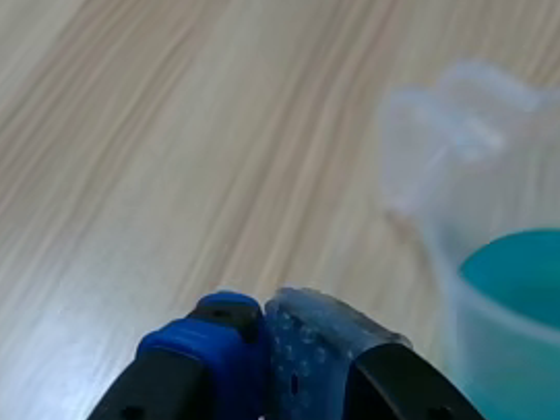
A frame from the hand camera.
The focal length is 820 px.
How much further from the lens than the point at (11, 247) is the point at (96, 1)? 112 millimeters
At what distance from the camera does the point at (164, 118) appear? 381 millimeters
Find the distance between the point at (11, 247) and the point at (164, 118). 95 millimeters
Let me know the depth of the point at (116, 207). 346 millimeters
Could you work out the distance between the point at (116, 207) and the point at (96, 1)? 153 millimeters
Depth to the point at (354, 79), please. 391 millimeters
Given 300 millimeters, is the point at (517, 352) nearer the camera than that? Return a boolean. true
